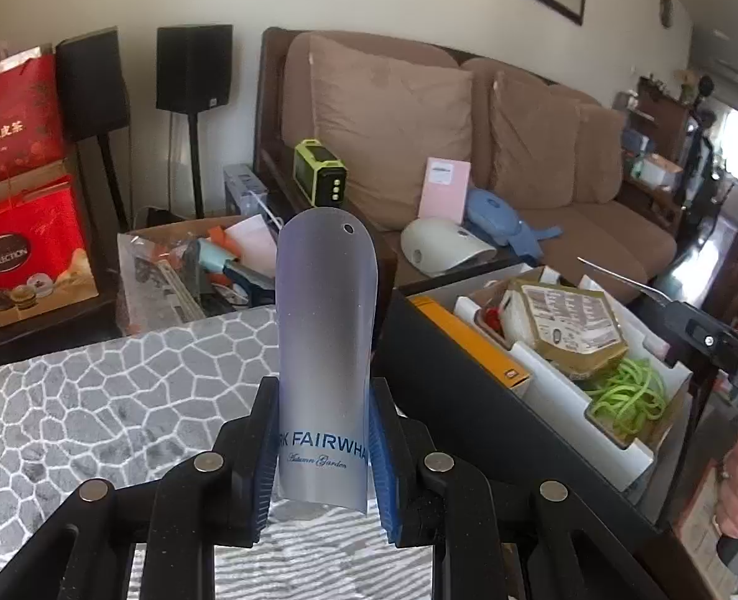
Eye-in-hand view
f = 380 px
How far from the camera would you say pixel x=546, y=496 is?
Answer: 69 mm.
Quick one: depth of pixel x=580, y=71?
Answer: 1657 mm.
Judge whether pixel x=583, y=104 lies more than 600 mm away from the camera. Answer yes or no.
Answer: Yes.
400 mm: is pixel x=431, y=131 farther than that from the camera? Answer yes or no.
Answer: Yes.
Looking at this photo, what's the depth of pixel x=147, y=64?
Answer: 771 mm.
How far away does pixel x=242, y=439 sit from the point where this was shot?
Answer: 87 mm.
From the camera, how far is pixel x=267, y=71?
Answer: 933 mm.
